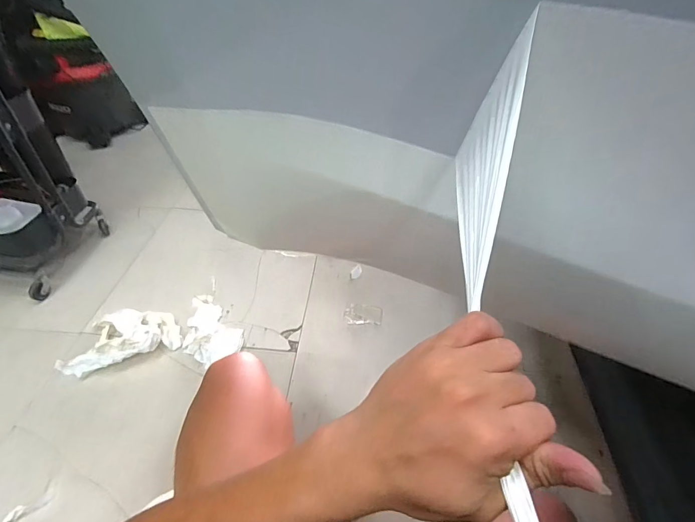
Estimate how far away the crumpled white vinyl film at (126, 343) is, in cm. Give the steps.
Edges: (55, 364), (180, 327)
Actual span ≈ 34.7 cm
Span in the image = √((180 - 55)² + (364 - 327)²) = 130 px
Focal length ≈ 390 px
Depth = focal length × actual span / span in the image = 390 × 34.7 / 130 = 104.1 cm
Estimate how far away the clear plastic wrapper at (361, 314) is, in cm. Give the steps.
Edges: (344, 314), (382, 315)
Actual span ≈ 11.5 cm
Span in the image = √((382 - 344)² + (315 - 314)²) = 38 px
Depth = focal length × actual span / span in the image = 390 × 11.5 / 38 = 118.0 cm
